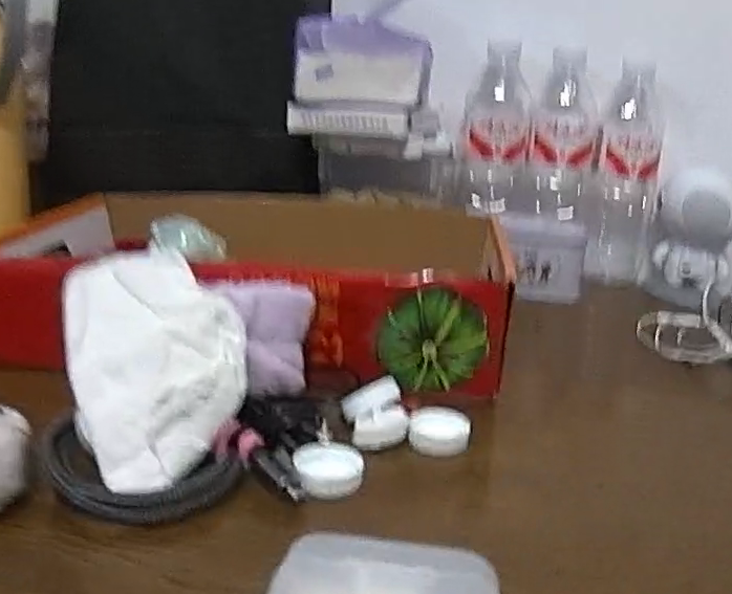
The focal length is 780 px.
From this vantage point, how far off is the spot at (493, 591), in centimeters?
19.9 cm
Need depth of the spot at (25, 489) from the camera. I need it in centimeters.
31.1 cm
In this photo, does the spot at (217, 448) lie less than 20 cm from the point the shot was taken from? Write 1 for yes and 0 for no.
0
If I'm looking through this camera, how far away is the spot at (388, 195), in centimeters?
66.6 cm
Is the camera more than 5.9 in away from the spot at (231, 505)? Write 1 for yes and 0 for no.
1
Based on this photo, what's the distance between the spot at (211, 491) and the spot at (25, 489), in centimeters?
8.6 cm
